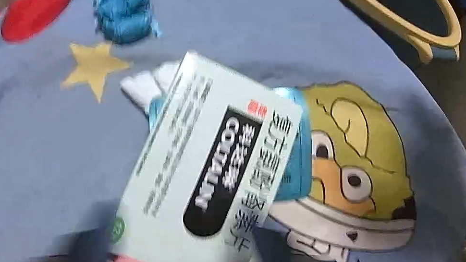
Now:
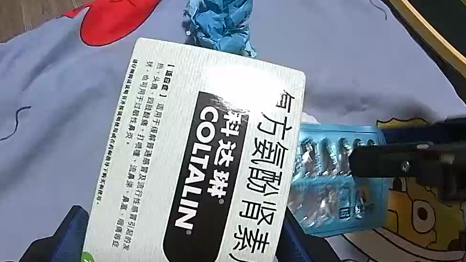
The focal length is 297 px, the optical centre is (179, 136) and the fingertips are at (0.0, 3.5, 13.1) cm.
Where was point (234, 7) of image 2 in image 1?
out of view
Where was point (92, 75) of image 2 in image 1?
[11, 68]
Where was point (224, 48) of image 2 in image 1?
[124, 29]
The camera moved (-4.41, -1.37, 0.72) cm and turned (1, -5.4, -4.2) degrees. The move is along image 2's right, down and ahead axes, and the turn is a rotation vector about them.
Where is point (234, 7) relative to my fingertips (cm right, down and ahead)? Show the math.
Same point in image 1: out of view, so can't triangulate
Estimated depth ≈ 19.3 cm
Right of the camera ≈ 3.9 cm
Down from the camera ≈ -9.1 cm
Offset = (right, down, depth) − fingertips = (3.9, -9.1, 19.3) − (0.0, 3.5, 13.1) = (3.9, -12.6, 6.2) cm
Would closing now pinch that exact spot? no
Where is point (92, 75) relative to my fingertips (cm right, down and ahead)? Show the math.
Same point in image 1: (11, 68)
Lens distortion: too large to triangulate
Estimated depth ≈ 19.8 cm
Right of the camera ≈ -6.1 cm
Down from the camera ≈ -4.3 cm
Offset = (right, down, depth) − fingertips = (-6.1, -4.3, 19.8) − (0.0, 3.5, 13.1) = (-6.1, -7.8, 6.7) cm
Would closing now pinch that exact spot? no
